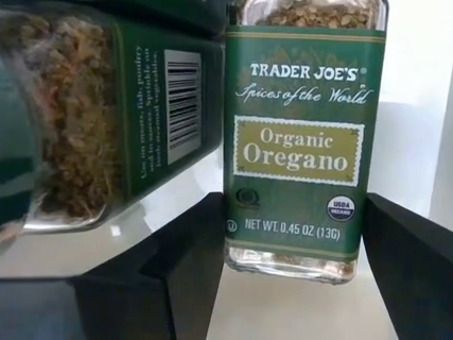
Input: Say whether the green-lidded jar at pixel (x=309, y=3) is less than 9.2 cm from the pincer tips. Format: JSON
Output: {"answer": true}
